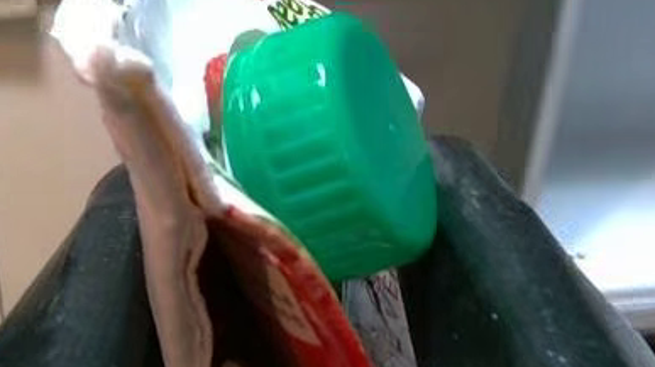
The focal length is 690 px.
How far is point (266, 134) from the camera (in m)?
0.068
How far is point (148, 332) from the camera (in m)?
0.061
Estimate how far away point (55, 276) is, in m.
0.065
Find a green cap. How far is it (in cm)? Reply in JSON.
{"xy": [325, 147], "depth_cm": 6.5}
